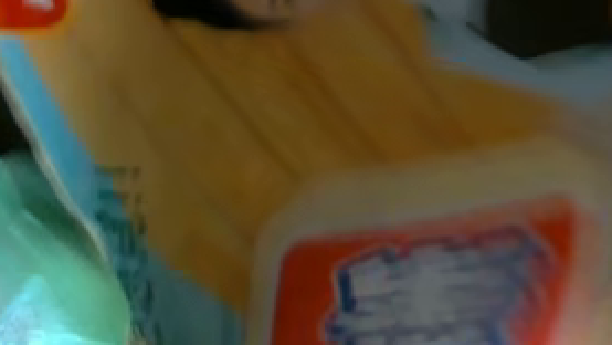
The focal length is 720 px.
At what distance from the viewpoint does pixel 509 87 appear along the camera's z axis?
123 millimetres

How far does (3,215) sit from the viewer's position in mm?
118

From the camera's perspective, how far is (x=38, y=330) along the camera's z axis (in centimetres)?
11.6

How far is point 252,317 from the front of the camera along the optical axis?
4.17 inches

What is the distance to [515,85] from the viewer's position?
123 mm

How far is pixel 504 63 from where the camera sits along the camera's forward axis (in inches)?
4.83

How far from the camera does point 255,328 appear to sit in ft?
0.348
